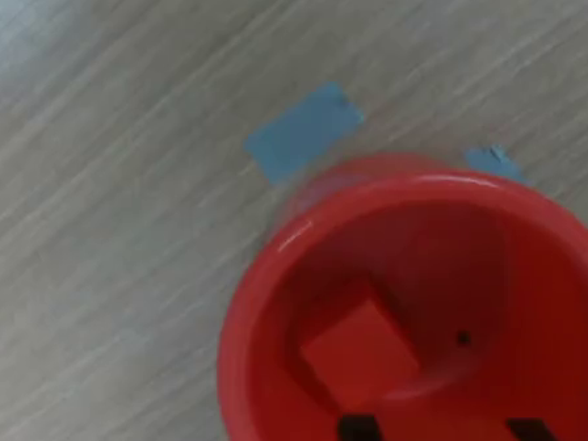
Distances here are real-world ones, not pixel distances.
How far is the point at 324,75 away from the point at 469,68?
0.141 feet

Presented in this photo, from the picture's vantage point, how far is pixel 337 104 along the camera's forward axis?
0.241 metres

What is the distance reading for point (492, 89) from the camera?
241 millimetres

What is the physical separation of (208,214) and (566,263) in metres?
0.109

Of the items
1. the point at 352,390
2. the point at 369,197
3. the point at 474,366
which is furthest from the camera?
the point at 474,366

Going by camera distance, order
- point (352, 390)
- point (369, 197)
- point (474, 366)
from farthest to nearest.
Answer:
point (474, 366) > point (352, 390) > point (369, 197)

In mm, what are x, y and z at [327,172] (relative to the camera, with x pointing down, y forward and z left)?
(-14, 239, -10)

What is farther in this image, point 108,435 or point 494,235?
point 108,435

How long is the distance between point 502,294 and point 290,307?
0.213 feet

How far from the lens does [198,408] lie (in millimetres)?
266

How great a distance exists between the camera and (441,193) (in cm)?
17.1

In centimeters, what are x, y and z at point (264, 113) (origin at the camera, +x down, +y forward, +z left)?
(-3.2, 24.1, 0.9)

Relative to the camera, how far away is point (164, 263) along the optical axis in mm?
253

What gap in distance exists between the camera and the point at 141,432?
26.7cm

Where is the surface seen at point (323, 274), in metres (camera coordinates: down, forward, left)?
(0.017, 0.248, -0.009)

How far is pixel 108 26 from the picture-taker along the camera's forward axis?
0.765ft

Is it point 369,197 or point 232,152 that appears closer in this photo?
point 369,197

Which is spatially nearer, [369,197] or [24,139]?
[369,197]

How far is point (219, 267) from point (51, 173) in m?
0.059

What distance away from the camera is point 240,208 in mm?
248

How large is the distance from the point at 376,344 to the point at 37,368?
112mm

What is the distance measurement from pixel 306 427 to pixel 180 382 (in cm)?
6.1

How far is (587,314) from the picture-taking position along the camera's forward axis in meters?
0.193
